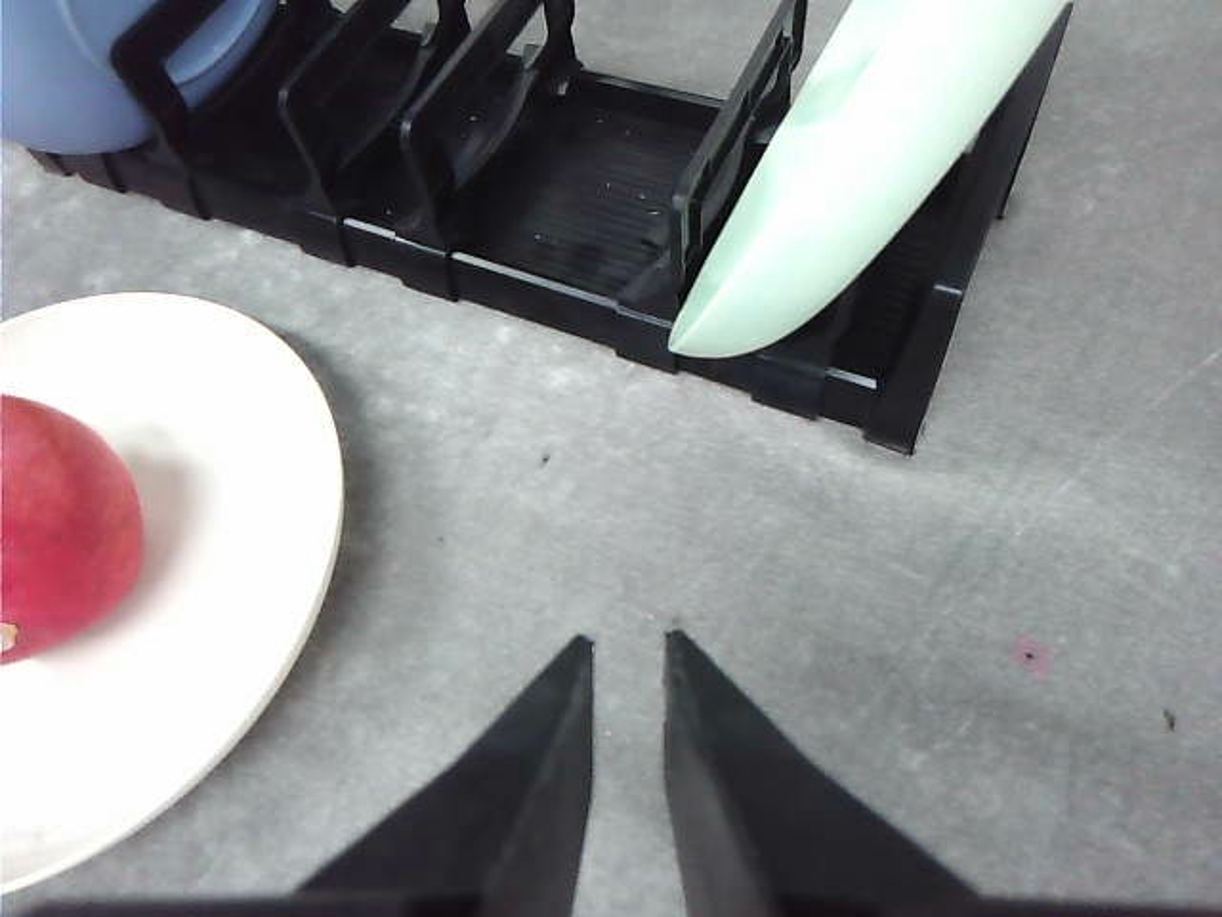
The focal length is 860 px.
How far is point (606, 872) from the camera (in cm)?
23.0
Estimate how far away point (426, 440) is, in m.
0.30
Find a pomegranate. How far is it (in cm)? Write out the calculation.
Location: (69, 505)
Edges: (71, 417), (71, 635)
Size in the image = 635 - 417 = 218 px
Real size ≈ 6.3 cm
Distance = focal length · real size / size in the image = 860 · 6.3 / 218 = 24.9 cm
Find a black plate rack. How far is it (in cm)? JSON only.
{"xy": [531, 186], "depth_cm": 34.7}
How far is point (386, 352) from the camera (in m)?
0.32
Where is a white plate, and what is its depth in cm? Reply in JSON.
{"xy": [117, 717], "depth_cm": 26.1}
